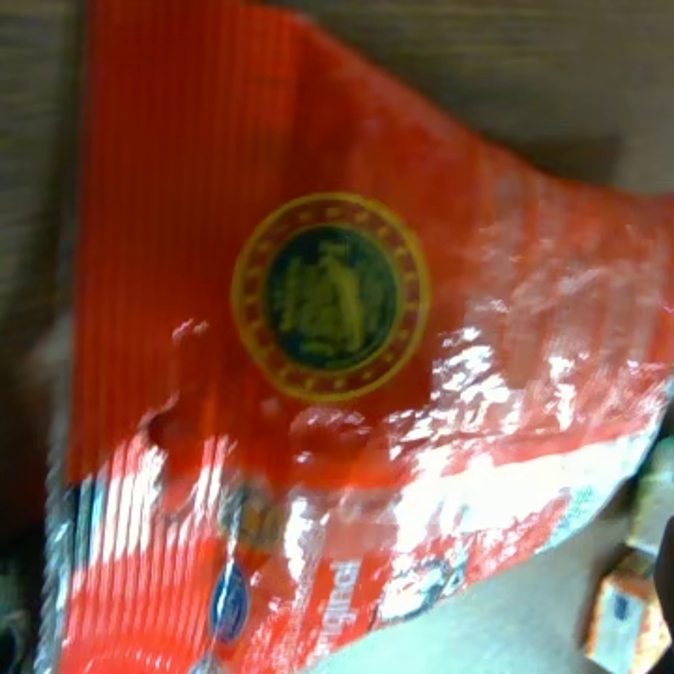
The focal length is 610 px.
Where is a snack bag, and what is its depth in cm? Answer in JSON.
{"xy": [386, 311], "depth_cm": 8.9}
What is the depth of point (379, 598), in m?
0.11
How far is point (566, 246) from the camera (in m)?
0.11
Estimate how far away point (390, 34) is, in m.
0.11
